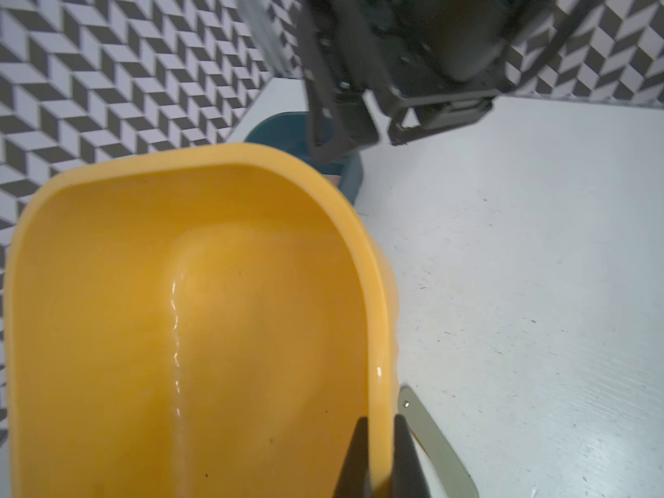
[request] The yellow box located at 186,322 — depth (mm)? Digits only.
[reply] 164
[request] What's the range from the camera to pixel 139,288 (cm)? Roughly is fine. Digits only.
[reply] 16
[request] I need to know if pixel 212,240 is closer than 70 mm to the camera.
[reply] Nope.
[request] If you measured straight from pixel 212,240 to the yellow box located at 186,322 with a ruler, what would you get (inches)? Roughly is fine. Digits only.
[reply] 2
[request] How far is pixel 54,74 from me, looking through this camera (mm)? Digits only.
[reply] 388
